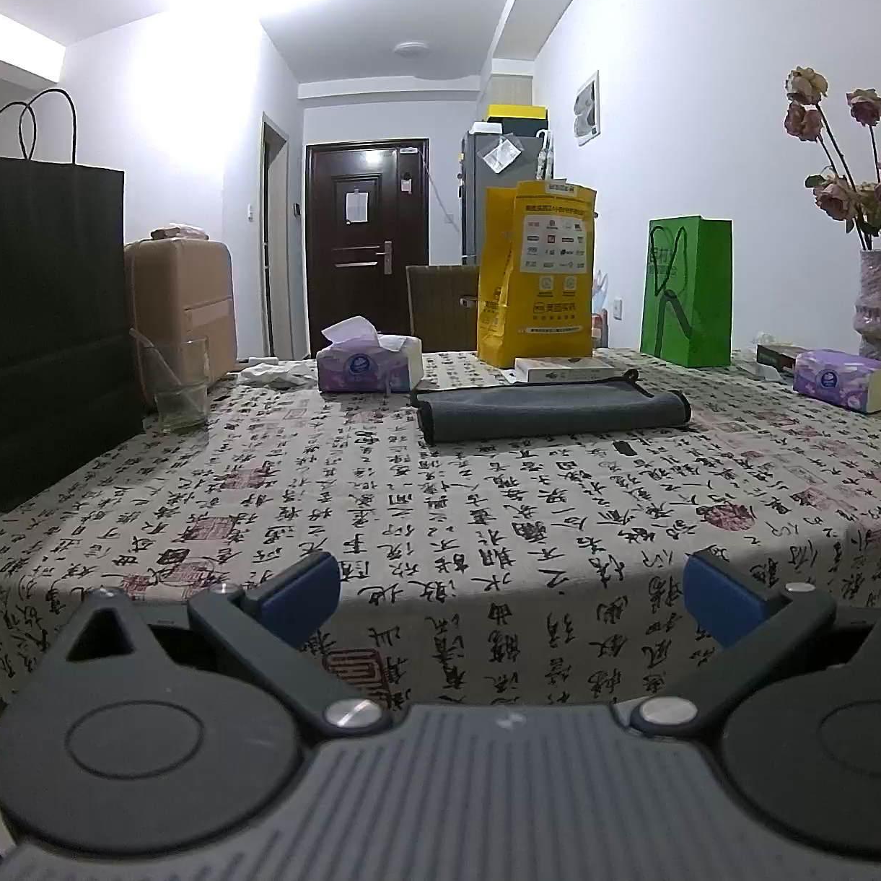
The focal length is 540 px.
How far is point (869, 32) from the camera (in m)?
0.690
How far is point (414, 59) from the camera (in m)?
3.666
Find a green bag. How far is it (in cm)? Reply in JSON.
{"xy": [689, 289], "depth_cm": 88.8}
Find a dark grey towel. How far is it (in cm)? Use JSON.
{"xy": [553, 413], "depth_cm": 54.5}
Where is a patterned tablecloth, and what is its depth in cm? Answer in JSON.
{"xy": [443, 512], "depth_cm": 38.5}
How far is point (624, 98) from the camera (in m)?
1.977
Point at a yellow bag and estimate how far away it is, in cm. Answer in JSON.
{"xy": [537, 275], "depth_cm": 83.5}
